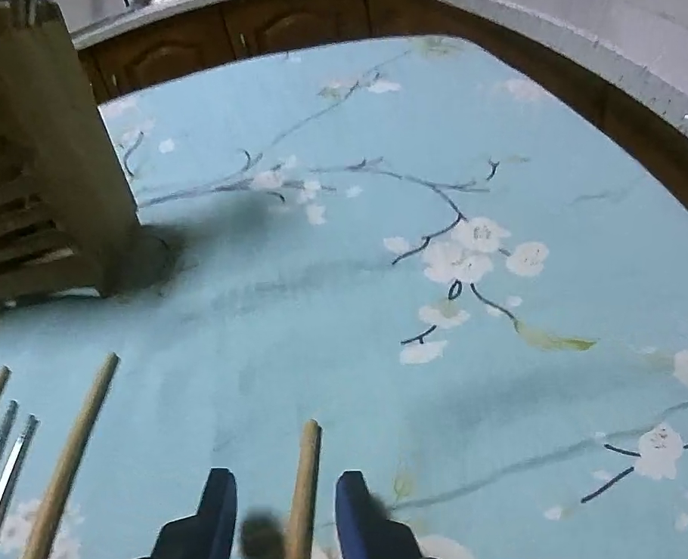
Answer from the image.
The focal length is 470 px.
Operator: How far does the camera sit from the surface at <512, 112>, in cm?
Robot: About 30.8 centimeters.
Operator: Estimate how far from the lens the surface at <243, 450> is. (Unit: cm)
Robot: About 13.9 centimeters.
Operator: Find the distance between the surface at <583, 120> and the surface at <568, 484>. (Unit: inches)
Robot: About 11.0 inches.
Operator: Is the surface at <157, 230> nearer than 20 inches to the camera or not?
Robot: Yep.
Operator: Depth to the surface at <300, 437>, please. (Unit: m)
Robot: About 0.141 meters.
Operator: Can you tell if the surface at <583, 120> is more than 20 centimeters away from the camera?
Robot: Yep.
